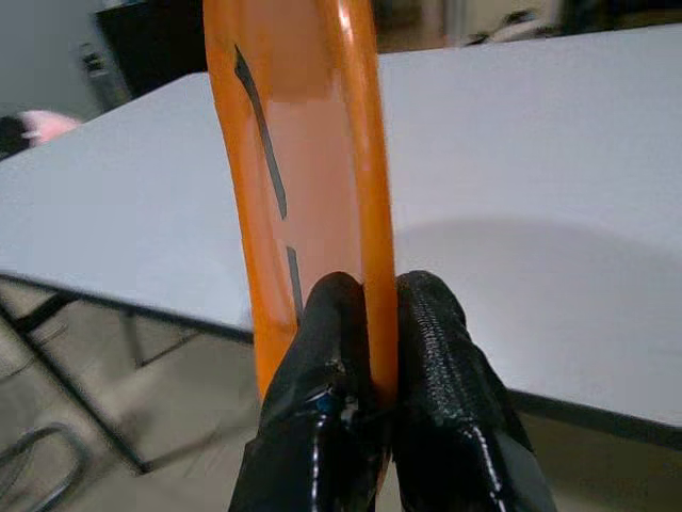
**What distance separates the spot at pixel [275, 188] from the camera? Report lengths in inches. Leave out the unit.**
6.2

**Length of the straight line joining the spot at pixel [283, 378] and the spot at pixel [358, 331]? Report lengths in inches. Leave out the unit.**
0.5

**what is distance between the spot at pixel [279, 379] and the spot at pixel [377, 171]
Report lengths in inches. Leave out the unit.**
1.4

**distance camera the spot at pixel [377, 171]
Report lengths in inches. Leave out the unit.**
2.4

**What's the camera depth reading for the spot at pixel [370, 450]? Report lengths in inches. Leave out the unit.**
2.4

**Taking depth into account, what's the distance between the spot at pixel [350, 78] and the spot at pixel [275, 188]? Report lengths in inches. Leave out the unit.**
3.9

